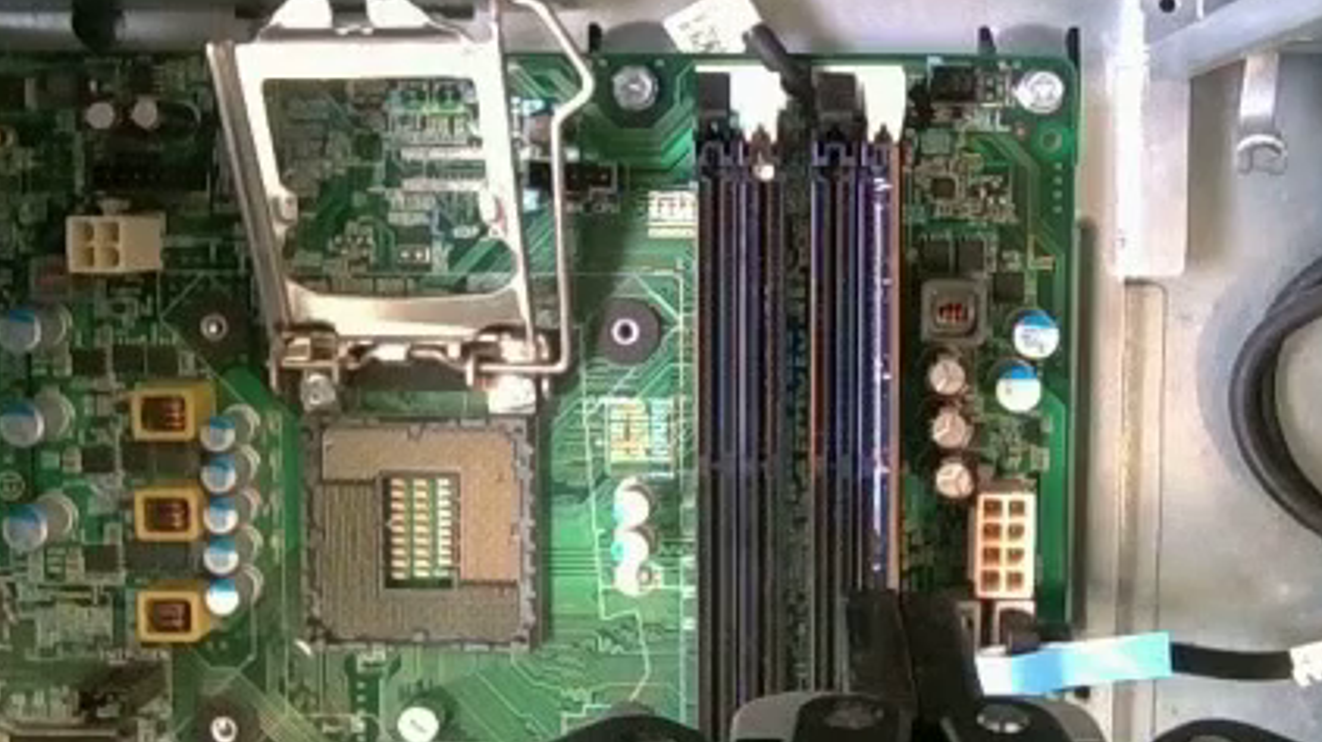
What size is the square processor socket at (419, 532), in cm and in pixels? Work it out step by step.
True size ≈ 4.0 cm
Edges: (311, 532), (534, 532)
Apparent size = 534 - 311 = 223 px
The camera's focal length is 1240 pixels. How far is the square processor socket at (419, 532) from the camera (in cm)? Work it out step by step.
Distance = focal length * true size / apparent size = 1240 * 4.0 / 223 = 22.2 cm
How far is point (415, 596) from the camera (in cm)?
22.4
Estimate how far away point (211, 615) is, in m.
0.222
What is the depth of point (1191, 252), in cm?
23.7
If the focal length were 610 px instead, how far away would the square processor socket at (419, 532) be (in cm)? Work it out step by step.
Distance = focal length * true size / apparent size = 610 * 4.0 / 223 = 10.9 cm
